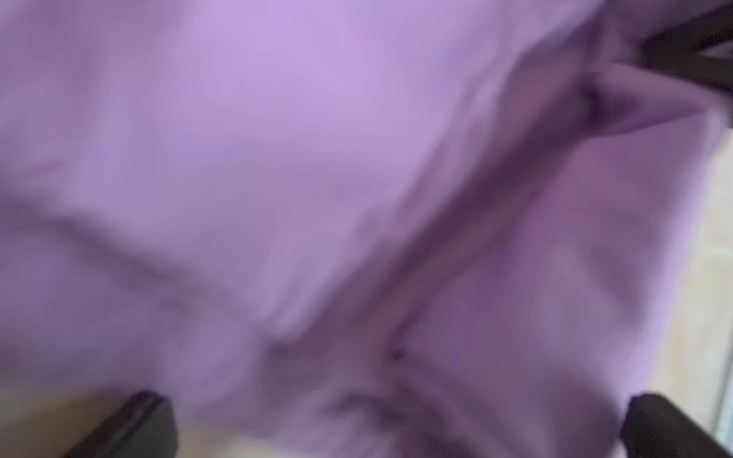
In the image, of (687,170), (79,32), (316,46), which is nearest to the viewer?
(79,32)

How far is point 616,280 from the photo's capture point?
10.6 cm

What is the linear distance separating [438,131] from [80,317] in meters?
0.080

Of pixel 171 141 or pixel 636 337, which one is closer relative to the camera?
pixel 171 141

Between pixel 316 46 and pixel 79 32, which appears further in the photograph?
pixel 316 46

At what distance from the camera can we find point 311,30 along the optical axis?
0.088 m

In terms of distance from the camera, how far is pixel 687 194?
11.1 centimetres

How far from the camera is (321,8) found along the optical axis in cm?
8.8

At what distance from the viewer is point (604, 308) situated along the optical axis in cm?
10.4

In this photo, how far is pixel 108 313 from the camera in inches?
3.70

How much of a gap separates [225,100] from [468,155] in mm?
62

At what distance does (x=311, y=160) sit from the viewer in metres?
0.097

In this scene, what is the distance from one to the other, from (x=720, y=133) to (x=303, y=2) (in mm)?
111

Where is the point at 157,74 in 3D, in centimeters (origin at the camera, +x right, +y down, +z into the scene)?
(-3.3, -2.3, 7.5)

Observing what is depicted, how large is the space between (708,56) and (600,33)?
0.130 feet

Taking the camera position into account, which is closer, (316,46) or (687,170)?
(316,46)

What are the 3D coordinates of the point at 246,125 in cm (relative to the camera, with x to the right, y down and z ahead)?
(-2.2, -1.8, 8.7)

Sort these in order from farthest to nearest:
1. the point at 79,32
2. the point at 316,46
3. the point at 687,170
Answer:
1. the point at 687,170
2. the point at 316,46
3. the point at 79,32

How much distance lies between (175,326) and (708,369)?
0.938ft

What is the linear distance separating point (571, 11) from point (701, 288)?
0.190 m

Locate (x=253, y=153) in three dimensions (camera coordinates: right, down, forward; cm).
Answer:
(-2.1, -1.4, 9.0)

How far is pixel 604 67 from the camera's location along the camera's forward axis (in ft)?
0.464

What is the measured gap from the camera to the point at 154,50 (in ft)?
0.242
